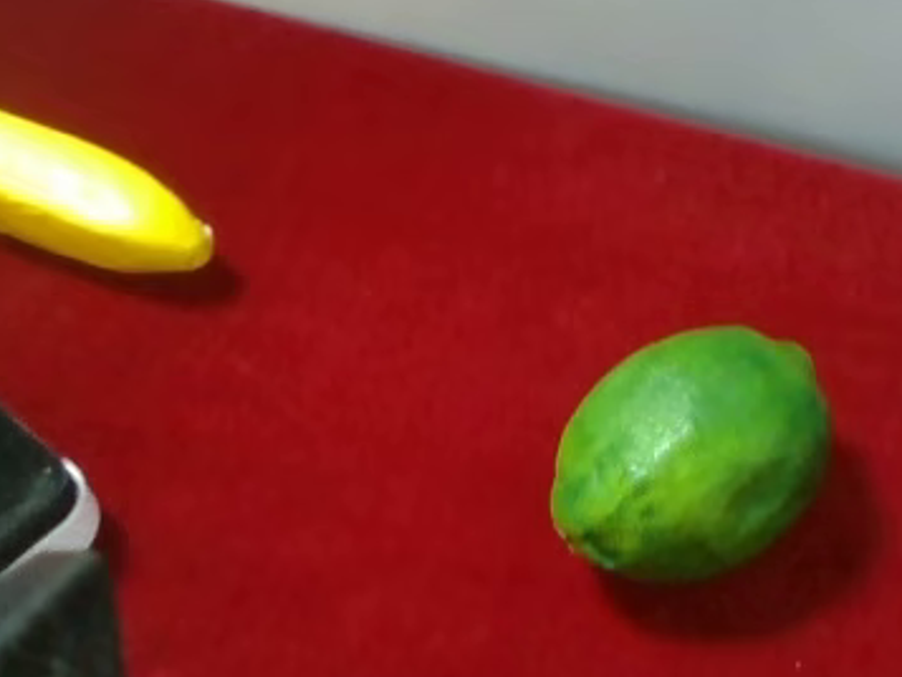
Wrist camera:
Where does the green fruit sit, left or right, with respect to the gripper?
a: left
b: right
b

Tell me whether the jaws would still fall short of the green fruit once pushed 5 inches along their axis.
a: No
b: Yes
b

